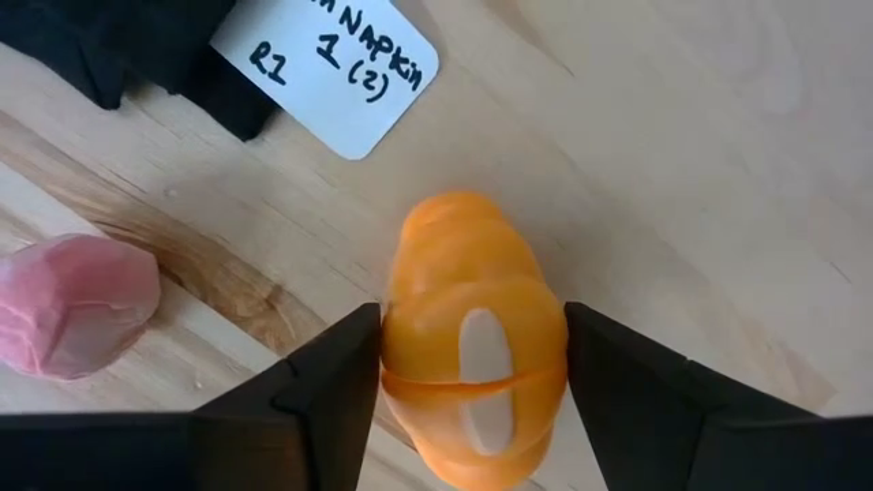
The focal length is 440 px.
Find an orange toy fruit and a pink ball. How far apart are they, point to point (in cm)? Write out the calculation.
Orange toy fruit: at (474, 341), depth: about 8.5 cm
Pink ball: at (79, 280), depth: about 8.8 cm
Gap in the image plane: about 8.0 cm
Depth gap = 8.8 - 8.5 = 0.3 cm
Straight-line distance = sqrt(gap in the image plane^2 + depth gap^2) = sqrt(8.0^2 + 0.3^2) = 8.0 cm
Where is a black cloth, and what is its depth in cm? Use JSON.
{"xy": [107, 41], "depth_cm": 9.7}
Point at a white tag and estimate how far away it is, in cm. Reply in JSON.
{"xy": [334, 55], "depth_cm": 10.5}
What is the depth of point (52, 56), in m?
0.098
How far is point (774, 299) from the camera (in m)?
0.132
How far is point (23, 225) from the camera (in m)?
0.111
